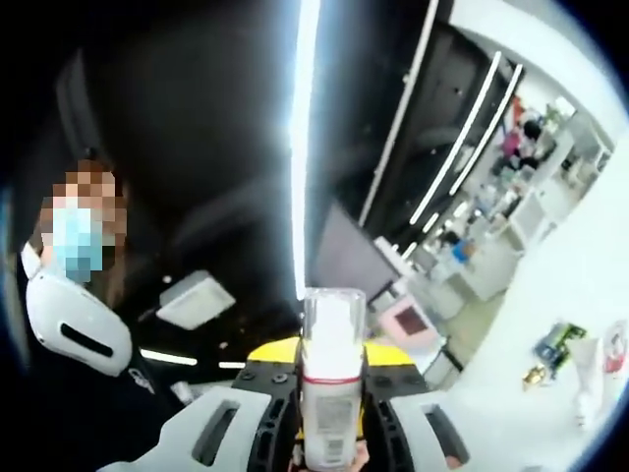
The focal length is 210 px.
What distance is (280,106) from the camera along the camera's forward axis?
64.62 inches

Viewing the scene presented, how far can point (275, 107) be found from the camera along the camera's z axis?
1.624m

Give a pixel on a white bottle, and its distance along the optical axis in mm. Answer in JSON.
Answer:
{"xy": [330, 398], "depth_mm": 79}

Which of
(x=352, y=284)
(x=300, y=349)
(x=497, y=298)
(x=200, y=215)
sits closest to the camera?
(x=300, y=349)

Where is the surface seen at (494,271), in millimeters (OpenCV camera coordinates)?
(2209, 334, 2101)

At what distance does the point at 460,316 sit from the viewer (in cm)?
296.3

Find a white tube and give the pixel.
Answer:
(590, 379)

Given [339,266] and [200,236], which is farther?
[200,236]

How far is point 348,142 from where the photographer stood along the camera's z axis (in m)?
2.499

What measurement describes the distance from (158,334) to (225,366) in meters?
2.773

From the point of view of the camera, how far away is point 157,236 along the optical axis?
66.23 inches

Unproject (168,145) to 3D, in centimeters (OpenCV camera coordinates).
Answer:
(-136.2, -87.0, 123.8)

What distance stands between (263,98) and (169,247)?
73.15 inches

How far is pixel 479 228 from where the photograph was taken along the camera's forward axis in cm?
279.8

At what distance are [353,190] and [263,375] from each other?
347.1 cm

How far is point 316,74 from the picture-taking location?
1538 millimetres

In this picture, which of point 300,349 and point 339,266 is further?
point 339,266

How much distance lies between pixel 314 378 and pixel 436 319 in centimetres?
428.4

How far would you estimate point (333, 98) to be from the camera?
1.870 meters
